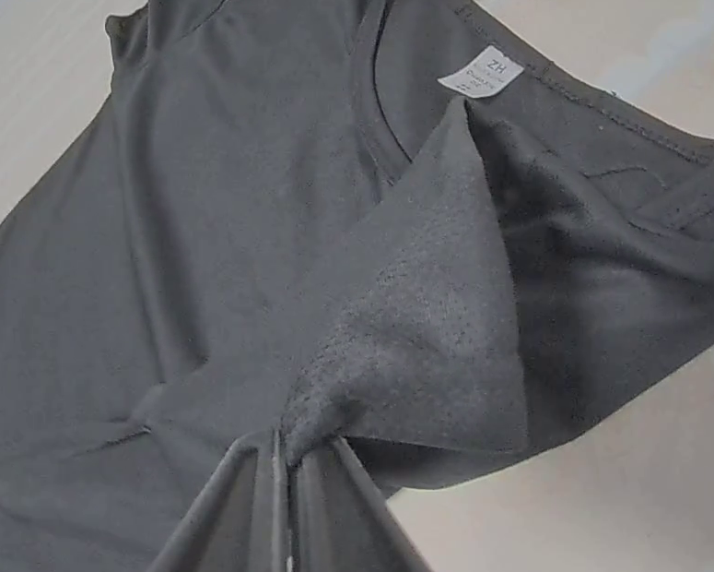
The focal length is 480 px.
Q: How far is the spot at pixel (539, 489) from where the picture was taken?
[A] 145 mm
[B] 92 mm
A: A
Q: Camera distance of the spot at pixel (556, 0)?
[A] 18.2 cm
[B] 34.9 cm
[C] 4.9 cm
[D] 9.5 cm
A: A
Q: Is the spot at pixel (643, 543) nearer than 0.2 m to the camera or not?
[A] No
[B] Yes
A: B
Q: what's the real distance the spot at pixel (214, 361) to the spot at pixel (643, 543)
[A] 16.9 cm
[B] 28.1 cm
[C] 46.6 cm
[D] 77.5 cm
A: A
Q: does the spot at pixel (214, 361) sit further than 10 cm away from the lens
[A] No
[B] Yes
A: B
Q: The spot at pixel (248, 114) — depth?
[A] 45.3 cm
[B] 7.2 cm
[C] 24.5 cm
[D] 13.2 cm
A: C
